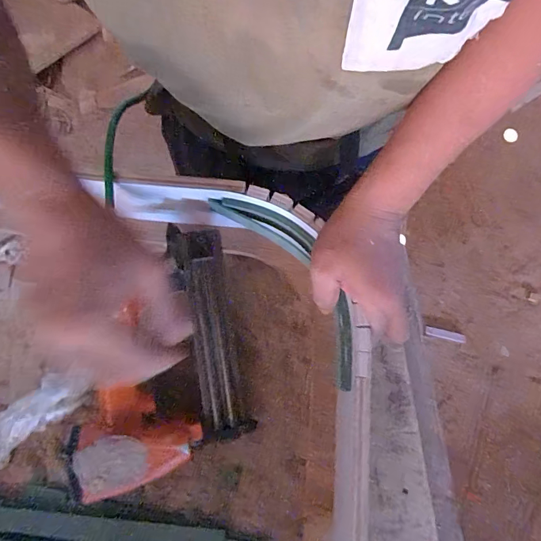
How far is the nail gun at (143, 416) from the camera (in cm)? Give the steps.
Edges: (168, 227), (167, 473)
Real span: about 25.3 cm
Span in the image = sqrt((168 - 167)^2 + (473 - 227)^2) = 246 px
Focal length: about 390 px
Distance from the camera = focal length * real span / span in the image = 390 * 25.3 / 246 = 40.1 cm
